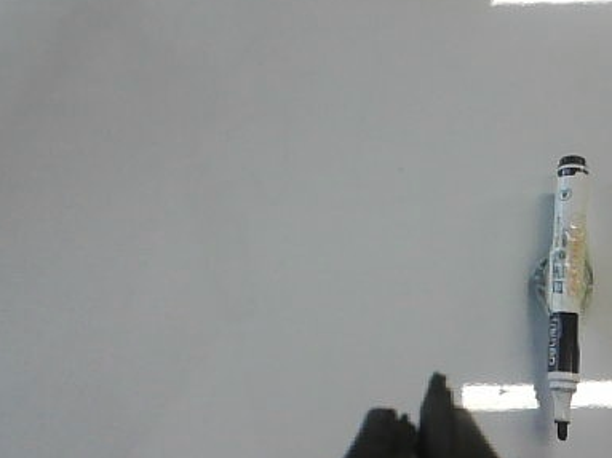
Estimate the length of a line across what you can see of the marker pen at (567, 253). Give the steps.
Actual span ≈ 13.0 cm
Endpoints: (567, 157), (567, 426)
Apparent span = 426 - 157 = 269 px
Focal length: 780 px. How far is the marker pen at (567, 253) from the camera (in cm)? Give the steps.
Depth = focal length × actual span / apparent span = 780 × 13.0 / 269 = 37.7 cm
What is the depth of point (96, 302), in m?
0.382
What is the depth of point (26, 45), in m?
0.411
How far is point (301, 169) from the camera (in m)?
0.400
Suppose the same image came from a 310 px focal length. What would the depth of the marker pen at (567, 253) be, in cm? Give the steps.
Depth = focal length × actual span / apparent span = 310 × 13.0 / 269 = 15.0 cm
